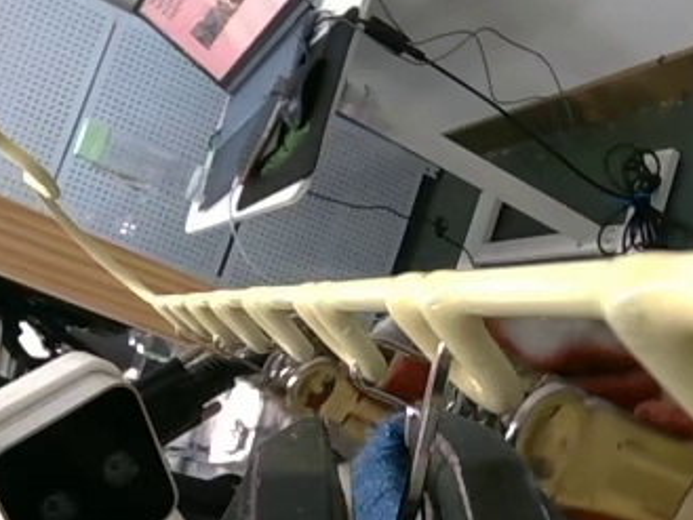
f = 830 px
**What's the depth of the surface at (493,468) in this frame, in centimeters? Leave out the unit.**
7.9

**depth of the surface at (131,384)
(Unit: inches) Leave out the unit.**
7.8

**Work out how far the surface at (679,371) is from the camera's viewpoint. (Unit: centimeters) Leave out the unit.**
7.8

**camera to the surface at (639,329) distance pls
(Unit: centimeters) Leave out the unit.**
7.7

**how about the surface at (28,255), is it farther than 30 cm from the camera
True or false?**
true

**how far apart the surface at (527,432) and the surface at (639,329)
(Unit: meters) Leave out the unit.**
0.033

